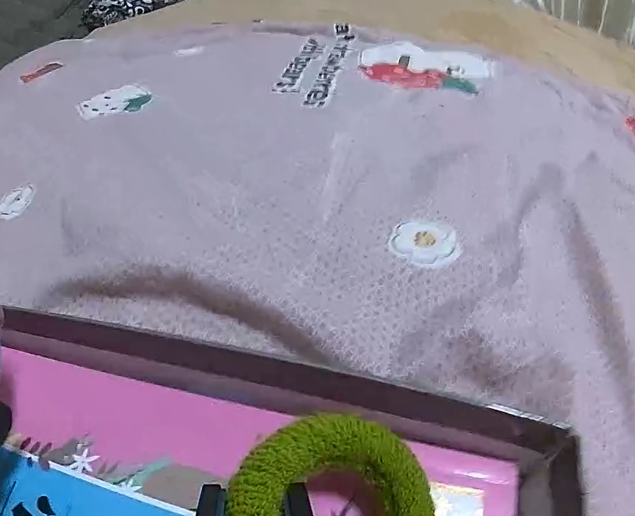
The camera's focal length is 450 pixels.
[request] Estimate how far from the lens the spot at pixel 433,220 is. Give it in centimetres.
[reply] 24.4 cm
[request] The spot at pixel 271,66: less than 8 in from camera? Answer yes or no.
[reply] no
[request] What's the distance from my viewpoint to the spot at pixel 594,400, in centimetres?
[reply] 16.9 cm
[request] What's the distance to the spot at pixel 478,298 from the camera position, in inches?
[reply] 8.0 in
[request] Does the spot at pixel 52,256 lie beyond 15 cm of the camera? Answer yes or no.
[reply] yes
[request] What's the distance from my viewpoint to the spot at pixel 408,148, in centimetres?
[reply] 30.1 cm
